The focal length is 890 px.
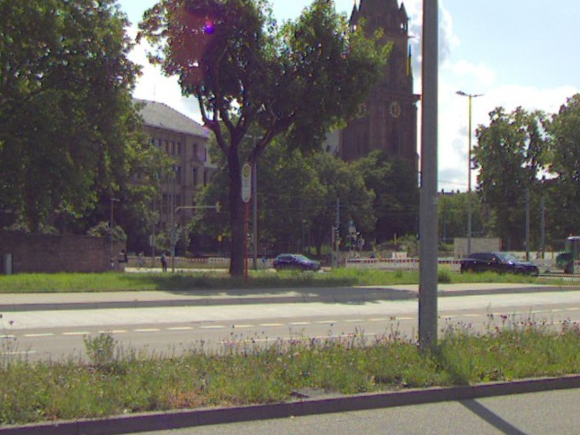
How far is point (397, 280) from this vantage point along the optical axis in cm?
2775

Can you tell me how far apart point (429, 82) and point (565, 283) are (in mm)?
21097

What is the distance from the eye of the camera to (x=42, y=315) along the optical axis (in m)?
17.4

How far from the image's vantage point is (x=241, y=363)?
27.7 ft

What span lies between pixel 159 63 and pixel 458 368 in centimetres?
2482

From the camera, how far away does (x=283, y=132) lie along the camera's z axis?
31.8 metres

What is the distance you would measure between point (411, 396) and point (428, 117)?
127 inches

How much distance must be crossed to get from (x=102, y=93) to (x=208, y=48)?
13874mm

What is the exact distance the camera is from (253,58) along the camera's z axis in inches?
1239

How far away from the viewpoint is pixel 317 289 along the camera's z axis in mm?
24293

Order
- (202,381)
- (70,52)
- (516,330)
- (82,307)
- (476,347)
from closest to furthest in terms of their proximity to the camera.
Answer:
(202,381), (476,347), (516,330), (82,307), (70,52)

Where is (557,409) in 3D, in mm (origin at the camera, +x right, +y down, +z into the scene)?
(2266, 1580, 7803)

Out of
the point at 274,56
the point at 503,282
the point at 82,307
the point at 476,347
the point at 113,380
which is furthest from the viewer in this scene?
the point at 274,56

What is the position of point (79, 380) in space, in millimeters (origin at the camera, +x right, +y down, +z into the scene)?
(-1700, 1262, 6992)

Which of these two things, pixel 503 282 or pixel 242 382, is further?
pixel 503 282

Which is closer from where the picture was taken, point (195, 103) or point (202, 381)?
point (202, 381)

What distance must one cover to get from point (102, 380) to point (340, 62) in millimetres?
24900

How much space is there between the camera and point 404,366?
28.0 feet

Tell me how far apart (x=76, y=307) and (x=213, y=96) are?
1346 centimetres

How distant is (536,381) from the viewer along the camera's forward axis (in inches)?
357

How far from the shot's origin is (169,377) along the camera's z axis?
7399mm

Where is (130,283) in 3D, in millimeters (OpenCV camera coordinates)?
(-4410, 1752, 24125)
